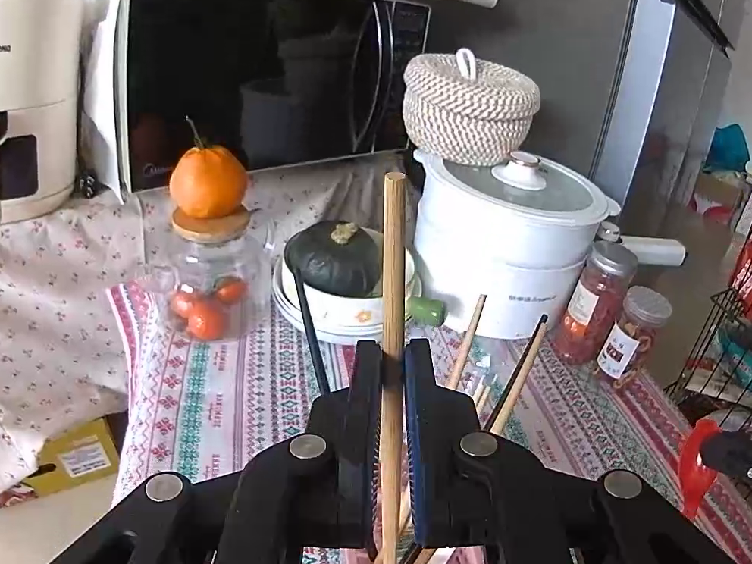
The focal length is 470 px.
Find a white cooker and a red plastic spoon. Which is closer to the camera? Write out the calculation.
White cooker: at (506, 231), depth ~ 47.4 cm
Red plastic spoon: at (696, 477), depth ~ 19.0 cm
Comparison: 19.0 < 47.4
Closer to the camera: red plastic spoon
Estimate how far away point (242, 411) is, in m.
0.398
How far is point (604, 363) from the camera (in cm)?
49.2
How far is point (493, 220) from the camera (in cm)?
47.5
